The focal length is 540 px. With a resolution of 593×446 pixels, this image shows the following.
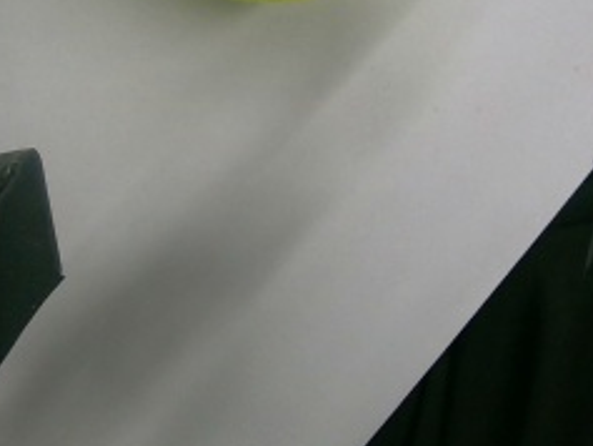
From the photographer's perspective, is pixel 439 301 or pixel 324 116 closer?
pixel 324 116

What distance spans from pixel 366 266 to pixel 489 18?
0.08m

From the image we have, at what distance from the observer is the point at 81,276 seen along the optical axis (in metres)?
0.13

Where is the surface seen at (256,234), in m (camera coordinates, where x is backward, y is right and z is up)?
(-0.143, -0.011, -0.003)

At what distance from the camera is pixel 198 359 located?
144 millimetres

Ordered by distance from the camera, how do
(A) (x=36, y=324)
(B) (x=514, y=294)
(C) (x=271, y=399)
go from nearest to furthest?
(A) (x=36, y=324), (C) (x=271, y=399), (B) (x=514, y=294)

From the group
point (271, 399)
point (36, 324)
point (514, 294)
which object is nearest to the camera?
point (36, 324)

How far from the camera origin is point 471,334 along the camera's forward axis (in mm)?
215

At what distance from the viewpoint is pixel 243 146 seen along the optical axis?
13.7cm

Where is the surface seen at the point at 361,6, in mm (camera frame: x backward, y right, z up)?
(-141, 17, 57)

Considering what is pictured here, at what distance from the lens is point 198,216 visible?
0.14 meters

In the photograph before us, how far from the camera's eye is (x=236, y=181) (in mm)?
138

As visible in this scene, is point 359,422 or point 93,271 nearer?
point 93,271

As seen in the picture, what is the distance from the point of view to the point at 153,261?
0.14 meters

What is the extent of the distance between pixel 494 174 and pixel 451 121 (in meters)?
0.02

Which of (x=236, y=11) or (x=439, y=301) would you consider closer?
(x=236, y=11)

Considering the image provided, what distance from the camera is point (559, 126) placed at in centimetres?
16.9

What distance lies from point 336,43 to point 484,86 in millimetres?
48

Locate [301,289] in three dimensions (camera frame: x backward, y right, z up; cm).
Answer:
(-15.0, 0.1, -1.8)

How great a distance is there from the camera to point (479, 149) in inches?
6.33

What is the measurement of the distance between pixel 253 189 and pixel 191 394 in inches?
2.24

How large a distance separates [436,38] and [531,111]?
0.04 metres
